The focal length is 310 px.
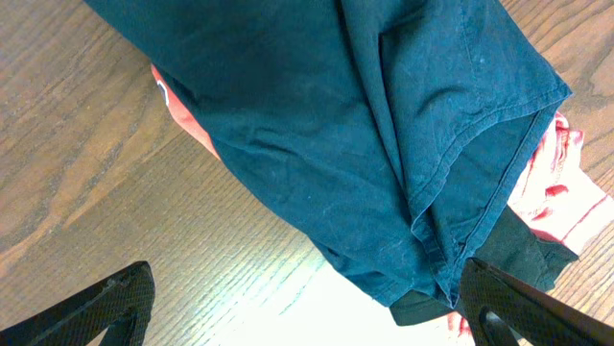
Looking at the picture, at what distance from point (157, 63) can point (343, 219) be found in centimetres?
17.4

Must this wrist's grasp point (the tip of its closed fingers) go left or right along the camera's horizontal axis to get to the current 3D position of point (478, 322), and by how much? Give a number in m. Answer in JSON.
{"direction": "right", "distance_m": 0.047}

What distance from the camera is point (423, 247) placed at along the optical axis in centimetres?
23.5

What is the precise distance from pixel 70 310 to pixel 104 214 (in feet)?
0.671

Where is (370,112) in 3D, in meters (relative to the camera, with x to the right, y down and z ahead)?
(0.048, -0.043, 0.226)

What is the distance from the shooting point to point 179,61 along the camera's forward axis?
219 millimetres

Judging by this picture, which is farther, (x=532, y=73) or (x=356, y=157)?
(x=532, y=73)

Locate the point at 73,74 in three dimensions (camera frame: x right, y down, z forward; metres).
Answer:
(-0.180, -0.076, 0.240)

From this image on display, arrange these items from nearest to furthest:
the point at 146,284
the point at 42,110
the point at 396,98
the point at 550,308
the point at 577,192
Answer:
the point at 550,308 → the point at 146,284 → the point at 396,98 → the point at 42,110 → the point at 577,192

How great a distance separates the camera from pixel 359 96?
0.225 metres

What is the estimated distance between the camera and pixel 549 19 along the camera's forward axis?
28.5 cm

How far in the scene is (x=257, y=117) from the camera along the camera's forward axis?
217 millimetres

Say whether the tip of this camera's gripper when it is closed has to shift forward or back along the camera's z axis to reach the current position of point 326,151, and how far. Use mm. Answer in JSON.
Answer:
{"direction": "forward", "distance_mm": 128}

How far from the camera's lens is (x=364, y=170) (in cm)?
22.8

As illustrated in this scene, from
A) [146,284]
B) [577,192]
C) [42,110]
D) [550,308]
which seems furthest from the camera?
[577,192]

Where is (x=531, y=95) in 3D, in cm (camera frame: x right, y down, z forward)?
(18.9, -6.3, 25.6)

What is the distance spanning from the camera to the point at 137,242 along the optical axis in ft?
0.799

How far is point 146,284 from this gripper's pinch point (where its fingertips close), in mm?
48

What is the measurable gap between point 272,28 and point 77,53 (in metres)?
0.156

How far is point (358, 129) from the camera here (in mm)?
225

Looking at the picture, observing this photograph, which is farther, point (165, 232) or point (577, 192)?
point (577, 192)

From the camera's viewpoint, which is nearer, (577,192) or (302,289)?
(302,289)

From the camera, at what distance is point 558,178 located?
27.1cm

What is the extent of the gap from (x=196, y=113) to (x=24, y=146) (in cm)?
14.0

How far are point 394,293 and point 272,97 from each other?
0.180 meters

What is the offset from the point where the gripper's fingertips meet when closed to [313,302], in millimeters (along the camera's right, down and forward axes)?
(8, 73, 162)

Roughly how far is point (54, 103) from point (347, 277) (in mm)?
268
